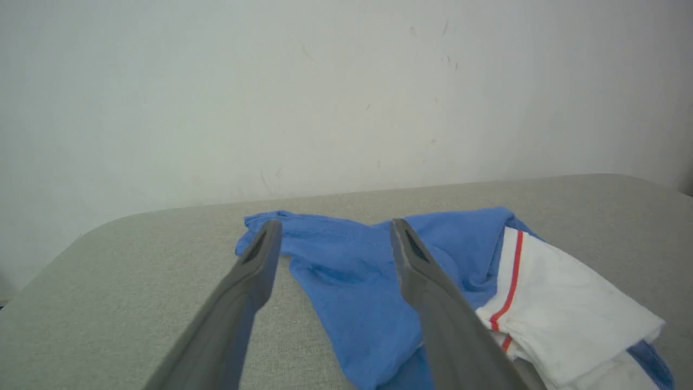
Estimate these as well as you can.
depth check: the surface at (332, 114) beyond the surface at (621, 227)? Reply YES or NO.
YES
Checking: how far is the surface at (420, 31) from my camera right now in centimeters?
50.4 cm
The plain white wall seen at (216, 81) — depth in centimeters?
50.2 cm
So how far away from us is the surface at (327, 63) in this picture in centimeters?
51.0 cm
